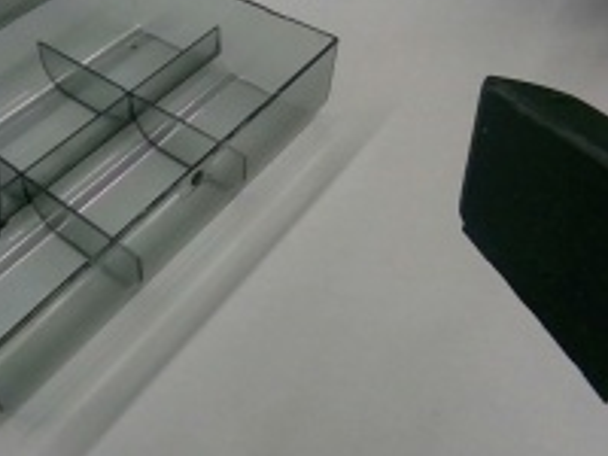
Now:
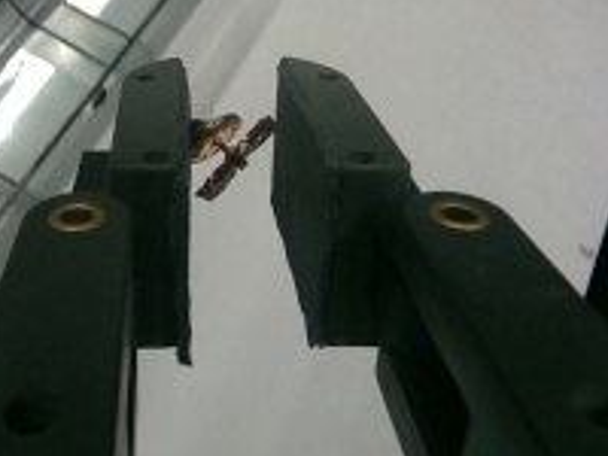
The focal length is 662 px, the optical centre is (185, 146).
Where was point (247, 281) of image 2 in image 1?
[316, 366]
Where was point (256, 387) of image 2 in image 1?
out of view
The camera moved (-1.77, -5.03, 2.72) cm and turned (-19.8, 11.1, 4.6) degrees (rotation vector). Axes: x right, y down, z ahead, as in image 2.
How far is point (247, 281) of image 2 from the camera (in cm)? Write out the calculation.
Same point in image 1: (316, 366)
Lens distortion: small
Corrected for the turn = (316, 366) rotated by (19.8, -11.1, -4.6) degrees = (189, 122)
Disparity in y = 122 - 281 = -159 px
Pixels from centre = 122 - 146 = -24 px
Depth = (focal length × move down - pixels from centre × move ahead) / disparity = (662 × (-5.03) - (-24) × 2.72) / (-159) = (-3329.86 - (-65.28)) / (-159) = -3264.58 / (-159) = 20.5 cm
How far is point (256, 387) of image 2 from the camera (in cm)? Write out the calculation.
Same point in image 1: out of view, so can't triangulate
Estimated depth ≈ 19.3 cm
